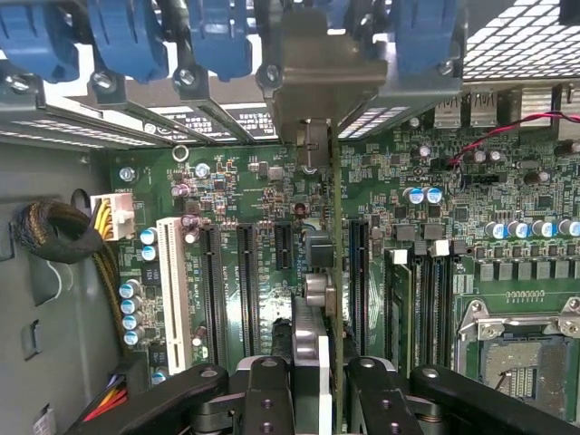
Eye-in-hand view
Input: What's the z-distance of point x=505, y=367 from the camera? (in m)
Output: around 0.204m
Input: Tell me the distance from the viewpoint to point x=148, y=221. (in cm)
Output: around 19.7cm
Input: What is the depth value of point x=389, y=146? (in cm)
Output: around 19.2cm
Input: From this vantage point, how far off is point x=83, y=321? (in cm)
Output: around 18.0cm
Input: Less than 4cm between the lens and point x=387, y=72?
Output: no
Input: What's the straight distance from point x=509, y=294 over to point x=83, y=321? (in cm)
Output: around 23.1cm
